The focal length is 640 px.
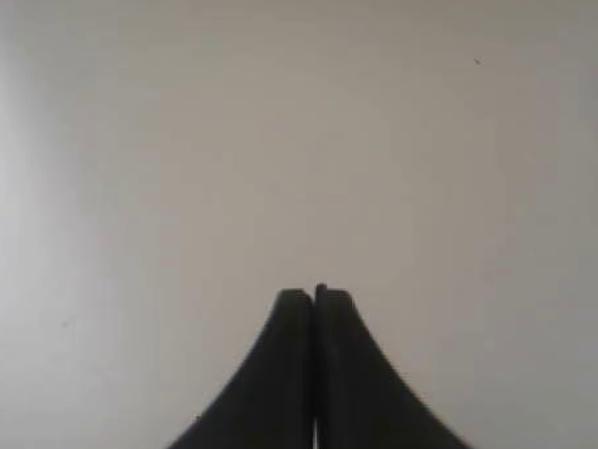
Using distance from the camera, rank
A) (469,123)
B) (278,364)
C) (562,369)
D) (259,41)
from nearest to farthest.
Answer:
(278,364), (562,369), (469,123), (259,41)

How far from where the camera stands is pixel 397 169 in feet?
1.056

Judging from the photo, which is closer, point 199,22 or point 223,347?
point 223,347

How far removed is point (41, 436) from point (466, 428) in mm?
150

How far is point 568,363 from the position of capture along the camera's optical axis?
0.802 feet

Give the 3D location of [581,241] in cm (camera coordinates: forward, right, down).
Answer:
(28.3, 12.3, 0.7)

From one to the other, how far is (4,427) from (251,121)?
0.631 ft

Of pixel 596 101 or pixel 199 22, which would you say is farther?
pixel 199 22

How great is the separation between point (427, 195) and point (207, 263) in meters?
0.108

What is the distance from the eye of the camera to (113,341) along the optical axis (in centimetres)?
26.7

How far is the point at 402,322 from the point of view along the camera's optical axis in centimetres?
26.0

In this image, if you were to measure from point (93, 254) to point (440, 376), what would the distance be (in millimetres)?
163

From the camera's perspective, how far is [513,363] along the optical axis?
246 millimetres

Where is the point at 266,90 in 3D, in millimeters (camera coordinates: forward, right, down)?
(380, -20, -80)

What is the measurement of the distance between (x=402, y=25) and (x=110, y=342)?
279 mm

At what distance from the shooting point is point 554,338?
251 millimetres

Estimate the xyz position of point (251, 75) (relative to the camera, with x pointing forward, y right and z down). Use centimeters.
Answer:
(39.5, -2.9, -9.3)

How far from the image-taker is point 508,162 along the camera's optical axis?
12.56 inches

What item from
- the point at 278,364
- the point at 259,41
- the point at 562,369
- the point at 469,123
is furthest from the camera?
the point at 259,41

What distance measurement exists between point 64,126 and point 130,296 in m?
0.140

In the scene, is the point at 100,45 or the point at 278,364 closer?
the point at 278,364

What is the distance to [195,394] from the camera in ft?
0.811

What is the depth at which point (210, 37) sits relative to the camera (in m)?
0.432
